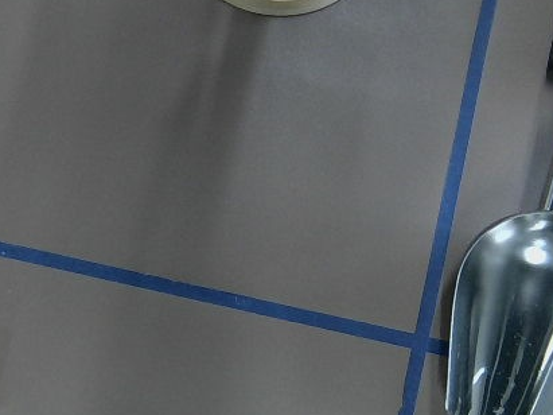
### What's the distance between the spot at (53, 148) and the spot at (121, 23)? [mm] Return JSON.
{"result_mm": 101}

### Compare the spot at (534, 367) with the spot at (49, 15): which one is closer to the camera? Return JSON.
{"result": "spot at (534, 367)"}

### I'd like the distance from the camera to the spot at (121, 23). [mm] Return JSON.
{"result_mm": 443}

